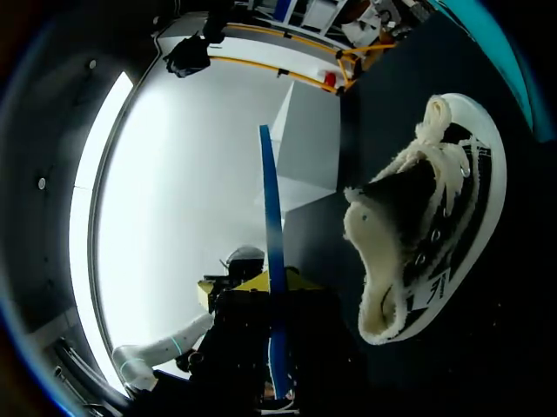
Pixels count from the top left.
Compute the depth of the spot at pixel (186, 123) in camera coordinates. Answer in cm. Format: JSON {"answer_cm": 152.1}
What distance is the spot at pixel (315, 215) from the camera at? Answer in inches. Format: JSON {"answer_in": 18.6}
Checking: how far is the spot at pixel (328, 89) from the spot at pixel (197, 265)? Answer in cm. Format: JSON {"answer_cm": 186.7}
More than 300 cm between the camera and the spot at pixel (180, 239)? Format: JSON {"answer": false}
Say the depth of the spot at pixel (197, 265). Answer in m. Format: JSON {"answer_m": 1.450}
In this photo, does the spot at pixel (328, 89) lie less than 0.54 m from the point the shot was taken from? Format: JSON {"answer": false}
